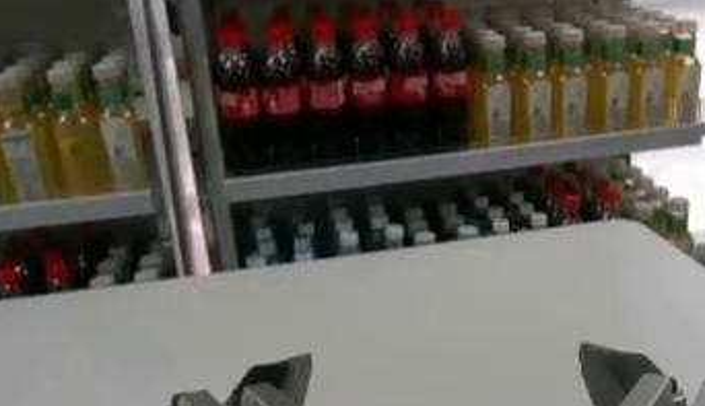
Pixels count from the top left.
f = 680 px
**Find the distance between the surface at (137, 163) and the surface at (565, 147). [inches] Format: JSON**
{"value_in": 28.6}

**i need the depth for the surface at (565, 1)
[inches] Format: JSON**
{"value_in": 58.7}

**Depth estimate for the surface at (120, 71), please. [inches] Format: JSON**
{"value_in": 43.5}

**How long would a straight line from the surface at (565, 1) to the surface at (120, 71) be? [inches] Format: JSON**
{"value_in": 37.9}

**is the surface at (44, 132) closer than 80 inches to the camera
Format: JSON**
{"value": true}

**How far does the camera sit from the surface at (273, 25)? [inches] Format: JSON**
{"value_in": 44.1}

